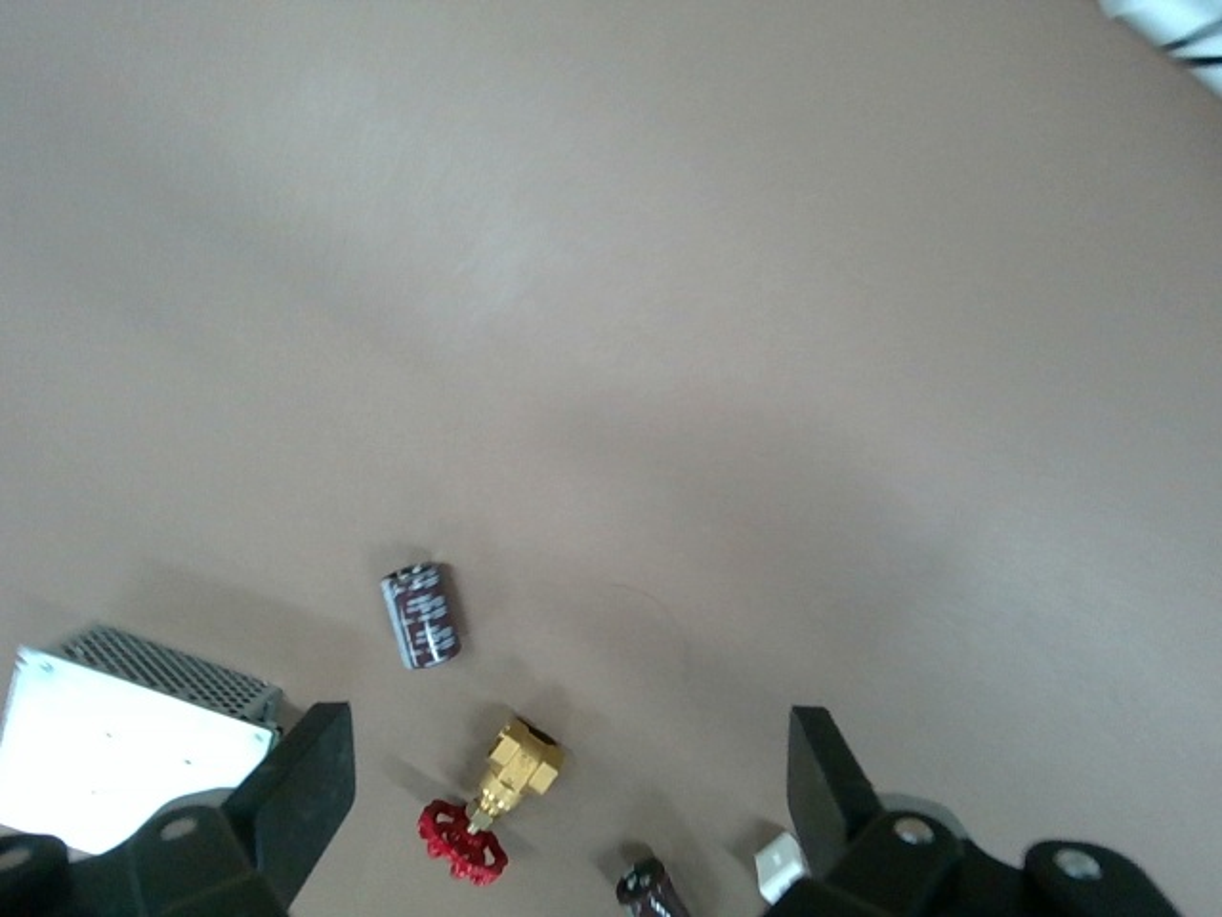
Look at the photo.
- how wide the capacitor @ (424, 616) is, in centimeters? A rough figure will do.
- 3 centimeters
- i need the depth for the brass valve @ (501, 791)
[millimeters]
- 372 millimeters
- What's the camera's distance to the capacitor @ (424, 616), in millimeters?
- 364 millimeters
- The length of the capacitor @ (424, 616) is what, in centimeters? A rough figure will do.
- 5 centimeters
